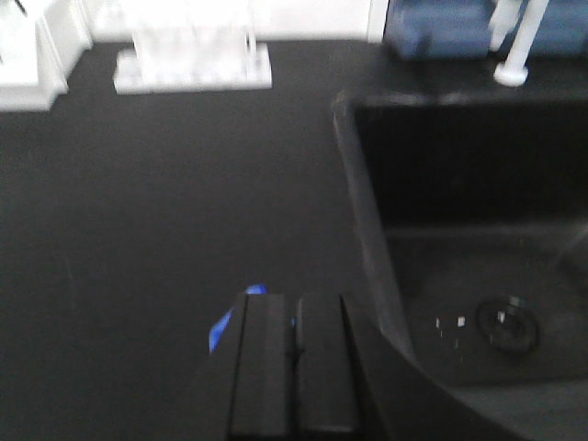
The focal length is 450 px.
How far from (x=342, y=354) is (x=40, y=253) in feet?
1.38

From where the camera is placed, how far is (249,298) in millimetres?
116

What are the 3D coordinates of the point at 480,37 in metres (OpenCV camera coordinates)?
(0.271, -0.244, 0.672)

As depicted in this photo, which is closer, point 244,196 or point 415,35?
point 244,196

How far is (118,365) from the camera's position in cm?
35.7

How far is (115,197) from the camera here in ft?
1.60

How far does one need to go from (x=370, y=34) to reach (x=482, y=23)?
17.1cm

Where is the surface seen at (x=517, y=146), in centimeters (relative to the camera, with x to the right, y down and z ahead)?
(33.4, -8.6, 68.9)

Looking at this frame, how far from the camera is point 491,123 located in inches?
25.84

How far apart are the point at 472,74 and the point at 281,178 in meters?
0.36

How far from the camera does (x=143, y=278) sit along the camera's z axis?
1.360 feet

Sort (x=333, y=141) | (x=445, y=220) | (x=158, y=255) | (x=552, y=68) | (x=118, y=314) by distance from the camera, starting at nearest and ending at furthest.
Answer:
(x=118, y=314)
(x=158, y=255)
(x=333, y=141)
(x=552, y=68)
(x=445, y=220)

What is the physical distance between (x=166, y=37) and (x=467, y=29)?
431mm

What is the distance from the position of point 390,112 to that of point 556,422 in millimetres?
419

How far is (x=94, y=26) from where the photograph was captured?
2.383ft

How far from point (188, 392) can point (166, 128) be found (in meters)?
0.53

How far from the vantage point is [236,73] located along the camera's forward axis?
654 mm

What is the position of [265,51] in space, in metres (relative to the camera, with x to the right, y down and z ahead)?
(-0.045, -0.234, 0.703)

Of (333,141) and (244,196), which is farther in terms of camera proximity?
(333,141)

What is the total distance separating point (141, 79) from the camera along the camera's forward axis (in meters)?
0.64

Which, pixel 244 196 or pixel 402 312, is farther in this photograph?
pixel 244 196

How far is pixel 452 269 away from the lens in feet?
2.55

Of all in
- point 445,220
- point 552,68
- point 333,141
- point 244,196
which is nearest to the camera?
point 244,196
